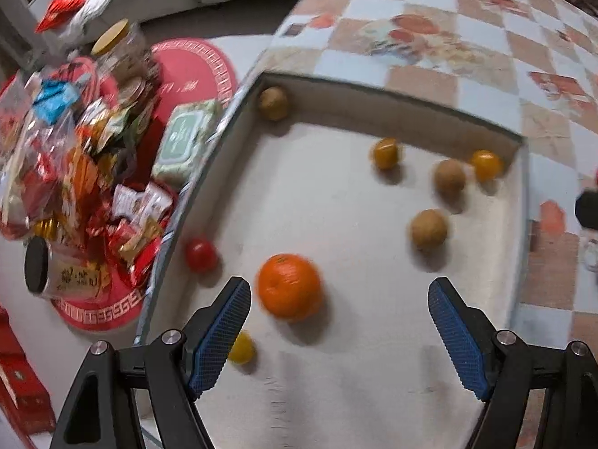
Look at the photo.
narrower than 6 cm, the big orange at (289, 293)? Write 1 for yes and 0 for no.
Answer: 1
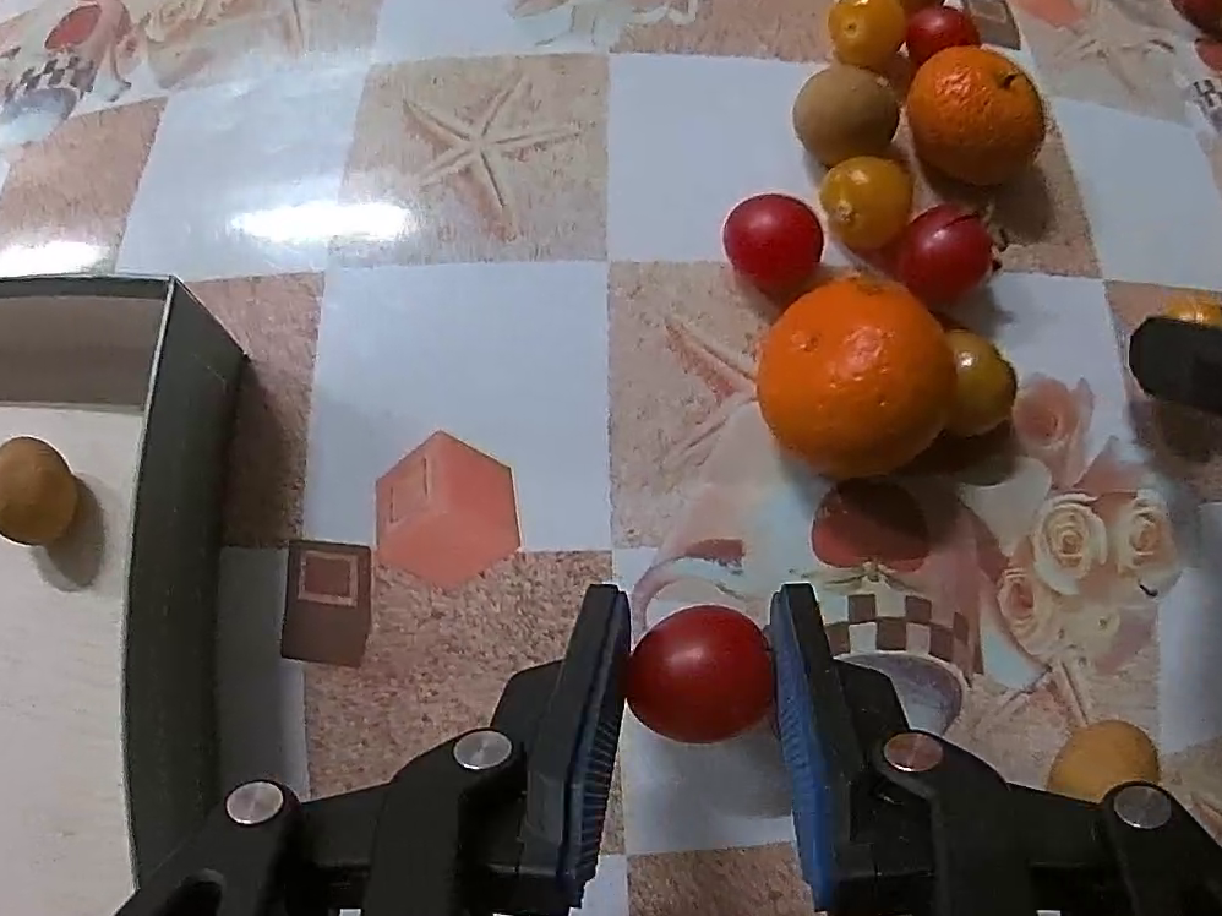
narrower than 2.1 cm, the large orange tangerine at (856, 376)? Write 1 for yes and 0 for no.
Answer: 0
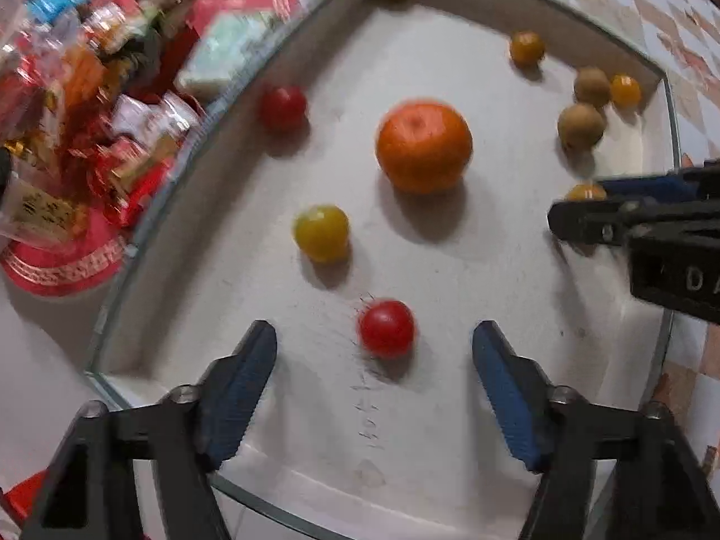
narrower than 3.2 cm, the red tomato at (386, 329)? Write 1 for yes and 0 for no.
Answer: 1
